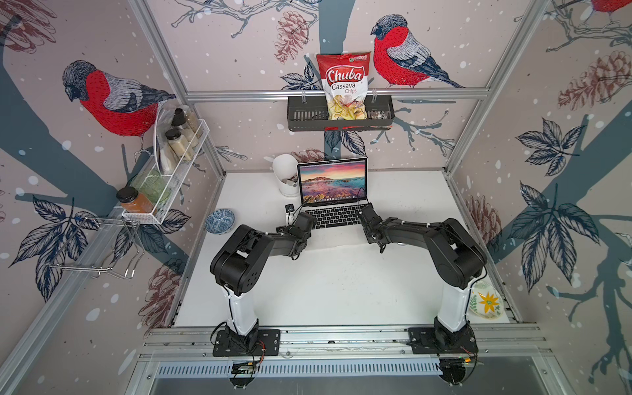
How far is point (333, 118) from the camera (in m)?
0.89
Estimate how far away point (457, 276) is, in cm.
49.9
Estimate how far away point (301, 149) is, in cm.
119.4
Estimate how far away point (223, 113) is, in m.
1.04
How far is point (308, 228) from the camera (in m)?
0.82
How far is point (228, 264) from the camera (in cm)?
50.5
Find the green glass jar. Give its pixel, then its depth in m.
(157, 189), 0.678 m
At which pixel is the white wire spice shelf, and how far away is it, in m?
(178, 135), 0.763 m
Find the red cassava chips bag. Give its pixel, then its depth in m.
(346, 85), 0.840 m
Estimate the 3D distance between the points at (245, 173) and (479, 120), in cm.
111.8
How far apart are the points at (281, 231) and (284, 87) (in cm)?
57.3
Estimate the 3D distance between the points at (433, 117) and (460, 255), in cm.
76.4
